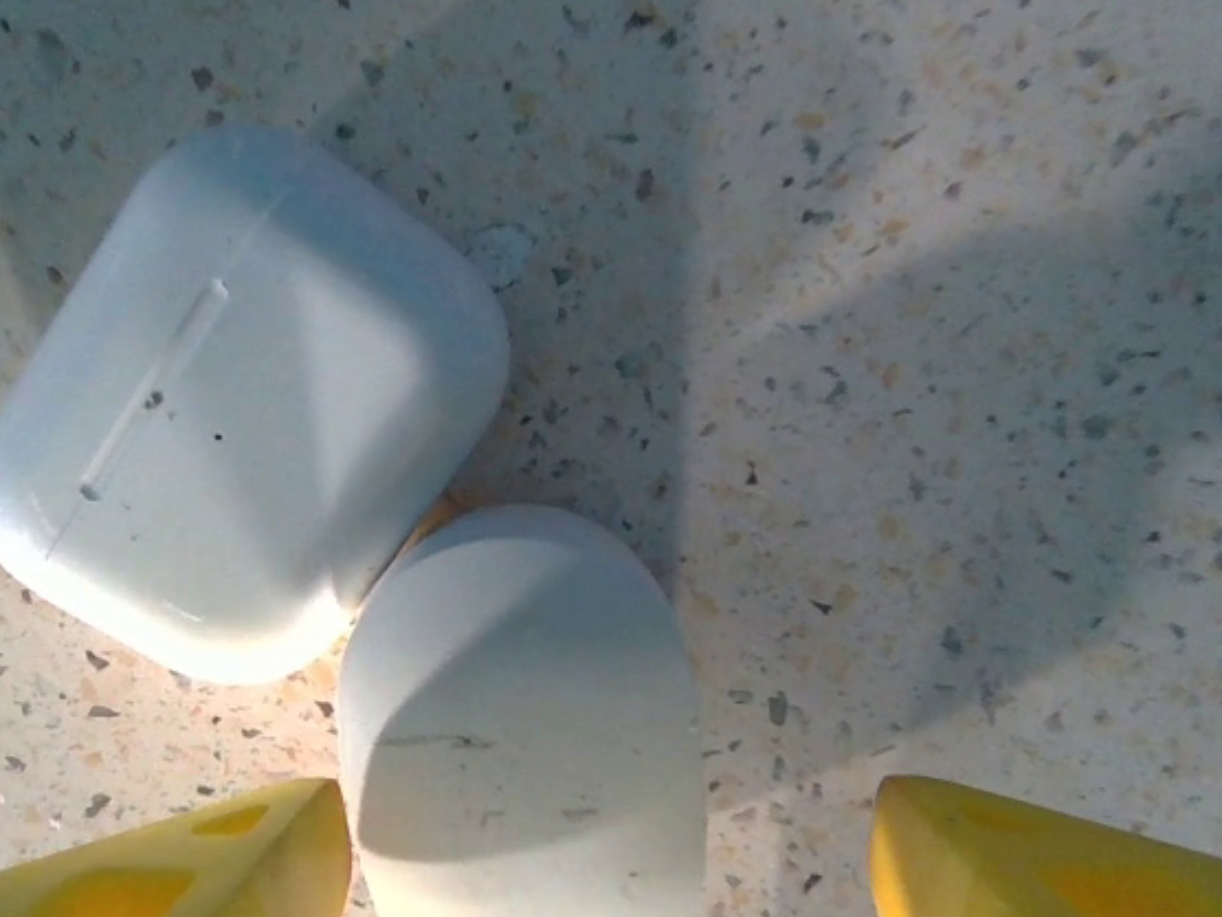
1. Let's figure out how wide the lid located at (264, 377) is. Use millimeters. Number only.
42
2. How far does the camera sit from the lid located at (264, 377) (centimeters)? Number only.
8.8
